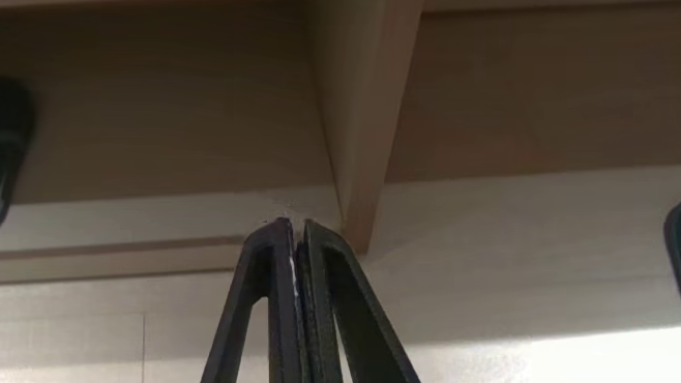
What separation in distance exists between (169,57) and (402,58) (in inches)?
19.29

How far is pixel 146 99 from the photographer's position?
97.5 cm

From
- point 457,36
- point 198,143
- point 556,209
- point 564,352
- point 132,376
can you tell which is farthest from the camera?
point 457,36

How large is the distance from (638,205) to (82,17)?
879 millimetres

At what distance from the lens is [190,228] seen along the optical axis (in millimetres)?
833

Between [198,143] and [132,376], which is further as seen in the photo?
[198,143]

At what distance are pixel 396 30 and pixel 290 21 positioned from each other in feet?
1.625

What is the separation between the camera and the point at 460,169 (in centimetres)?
104.3

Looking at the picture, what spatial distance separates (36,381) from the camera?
75.1cm

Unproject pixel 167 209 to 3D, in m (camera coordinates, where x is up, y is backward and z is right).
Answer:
(-0.022, -0.849, -0.223)

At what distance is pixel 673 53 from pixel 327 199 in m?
0.719

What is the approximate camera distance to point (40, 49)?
102.4cm

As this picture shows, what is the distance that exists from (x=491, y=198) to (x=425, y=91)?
0.229 metres

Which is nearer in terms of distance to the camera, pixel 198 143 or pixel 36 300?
pixel 36 300

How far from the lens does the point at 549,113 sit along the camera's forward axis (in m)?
1.135

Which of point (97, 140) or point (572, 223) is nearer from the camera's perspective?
point (97, 140)

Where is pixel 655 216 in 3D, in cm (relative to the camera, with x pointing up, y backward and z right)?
(-3.9, -101.8, 43.5)

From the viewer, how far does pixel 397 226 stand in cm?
96.2

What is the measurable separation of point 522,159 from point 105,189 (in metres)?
0.612

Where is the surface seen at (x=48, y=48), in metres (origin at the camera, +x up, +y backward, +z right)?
(0.227, -1.029, -0.458)

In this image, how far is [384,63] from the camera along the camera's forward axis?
0.682m

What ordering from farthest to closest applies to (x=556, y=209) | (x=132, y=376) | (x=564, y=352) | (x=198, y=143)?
(x=556, y=209) > (x=198, y=143) > (x=564, y=352) > (x=132, y=376)

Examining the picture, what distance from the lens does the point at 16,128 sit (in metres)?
0.881
